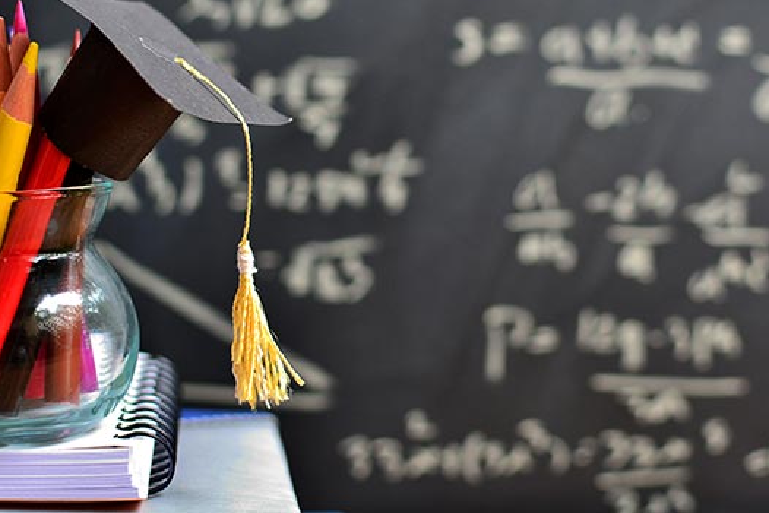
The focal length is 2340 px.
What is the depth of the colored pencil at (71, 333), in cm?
51.2
